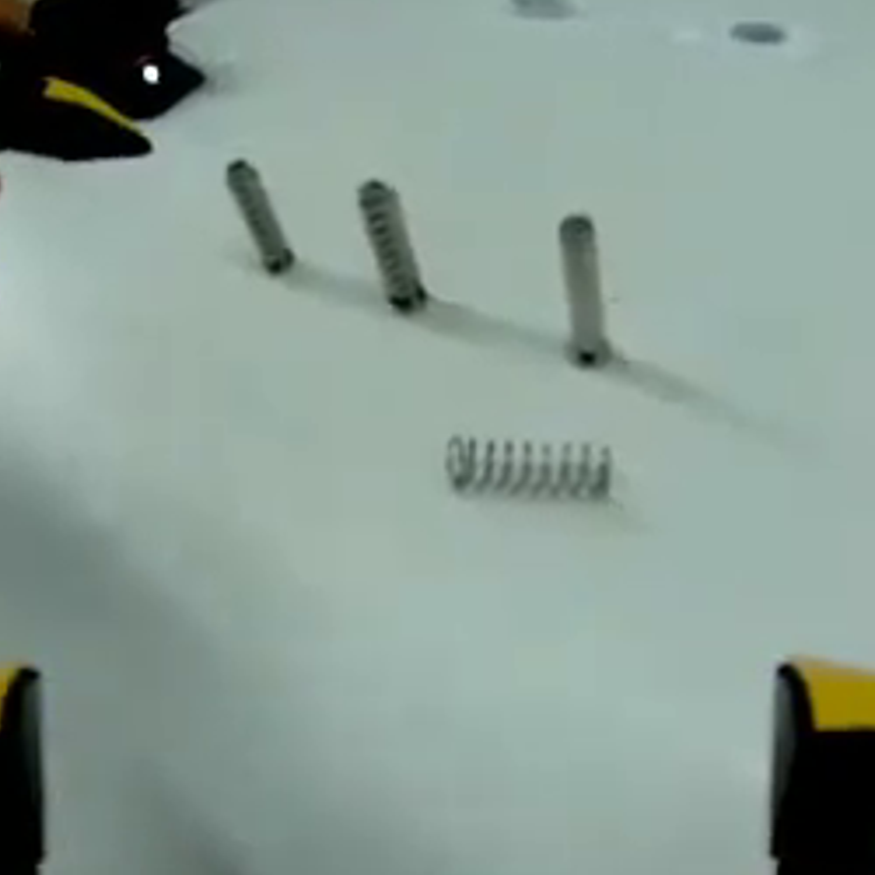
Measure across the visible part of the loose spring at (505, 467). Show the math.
True span ~ 5.4 cm
Edge pixels: (445, 464), (612, 474)
Span in pixels = sqrt((612 - 445)**2 + (474 - 464)**2) = 167 px
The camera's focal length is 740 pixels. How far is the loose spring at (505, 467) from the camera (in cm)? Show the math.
Depth = focal length * true span / span in pixels = 740 * 5.4 / 167 = 23.9 cm
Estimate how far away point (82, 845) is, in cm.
16.4
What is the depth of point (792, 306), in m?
0.253
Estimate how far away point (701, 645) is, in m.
0.174
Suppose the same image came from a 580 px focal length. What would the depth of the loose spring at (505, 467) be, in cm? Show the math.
Depth = focal length * true span / span in pixels = 580 * 5.4 / 167 = 18.8 cm
